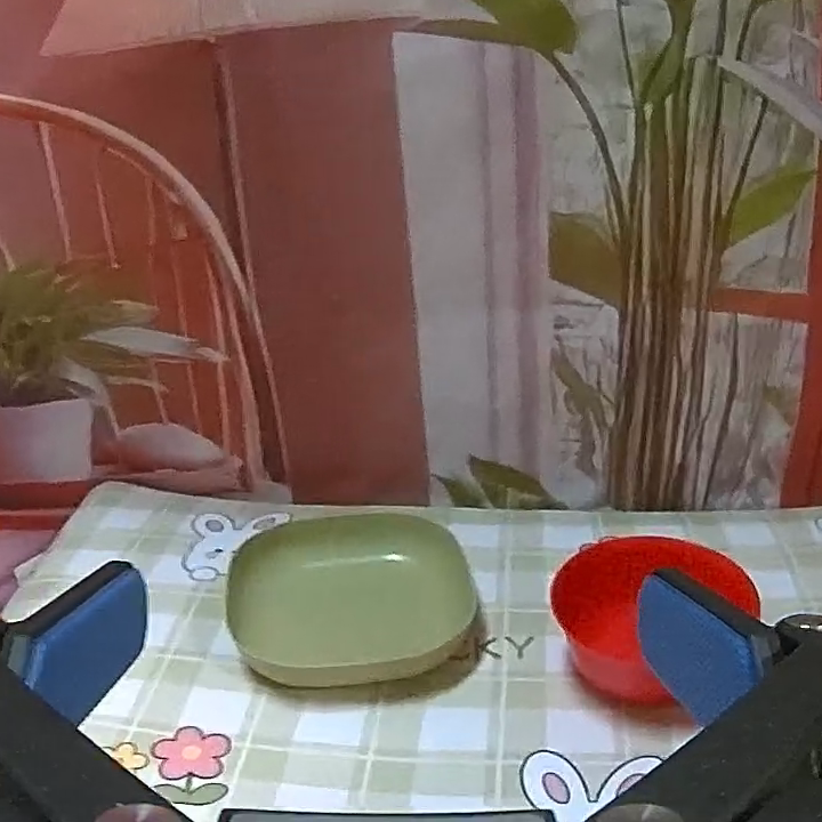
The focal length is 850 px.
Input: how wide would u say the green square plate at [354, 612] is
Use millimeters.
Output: Somewhere near 140 mm.
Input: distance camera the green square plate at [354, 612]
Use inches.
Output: 18.6 in.
